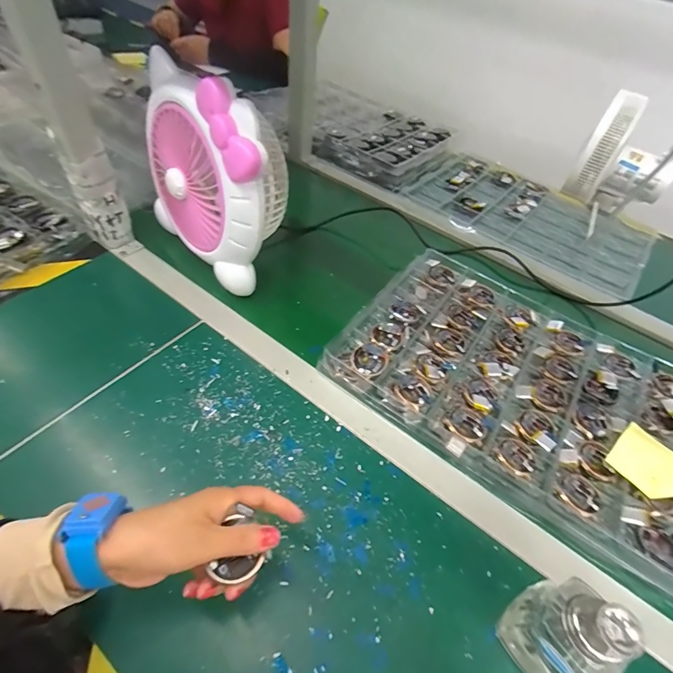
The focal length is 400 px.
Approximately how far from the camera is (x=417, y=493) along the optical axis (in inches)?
16.56

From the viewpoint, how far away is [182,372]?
48.1 cm

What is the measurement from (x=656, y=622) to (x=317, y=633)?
12.21 inches

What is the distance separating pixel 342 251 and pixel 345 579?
564 mm

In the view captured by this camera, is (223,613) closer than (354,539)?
Yes

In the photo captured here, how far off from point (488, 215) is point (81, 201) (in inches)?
27.16

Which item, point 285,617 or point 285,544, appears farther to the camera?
point 285,544

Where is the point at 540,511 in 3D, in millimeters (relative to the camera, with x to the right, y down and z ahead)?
(213, 183, 413)

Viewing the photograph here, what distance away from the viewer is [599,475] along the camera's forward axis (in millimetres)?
437

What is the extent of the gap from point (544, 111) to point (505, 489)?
1.247 meters

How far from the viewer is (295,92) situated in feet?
2.492

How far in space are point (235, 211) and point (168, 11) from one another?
948 mm

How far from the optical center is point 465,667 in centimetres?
32.8

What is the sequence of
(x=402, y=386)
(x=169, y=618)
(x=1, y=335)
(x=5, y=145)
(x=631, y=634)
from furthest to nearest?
(x=5, y=145)
(x=1, y=335)
(x=402, y=386)
(x=169, y=618)
(x=631, y=634)

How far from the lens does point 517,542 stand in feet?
1.308

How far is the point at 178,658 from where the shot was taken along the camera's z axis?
1.051 feet

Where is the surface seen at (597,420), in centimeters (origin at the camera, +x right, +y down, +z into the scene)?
(32.3, 10.4, 49.0)

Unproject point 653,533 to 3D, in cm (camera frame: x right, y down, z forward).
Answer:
(31.6, 19.6, 39.5)

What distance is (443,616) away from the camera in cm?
35.1

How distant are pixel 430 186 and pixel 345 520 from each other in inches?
27.40

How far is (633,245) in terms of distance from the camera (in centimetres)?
75.6

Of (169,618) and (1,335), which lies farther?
(1,335)

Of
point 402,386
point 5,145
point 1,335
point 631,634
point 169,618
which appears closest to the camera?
point 631,634
